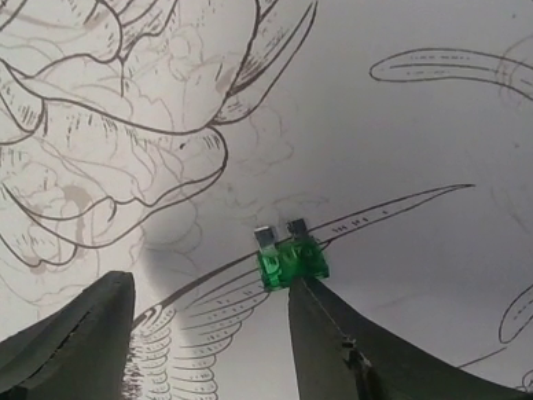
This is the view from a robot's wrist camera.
Please report the distance between the lens and the tiny green fuse at (294,257). I need it in m. Roughly is fine.
0.15 metres
how much left or right till im lined up with the tiny green fuse at (294,257)
I need it in m. Roughly is fine.
0.03 metres right
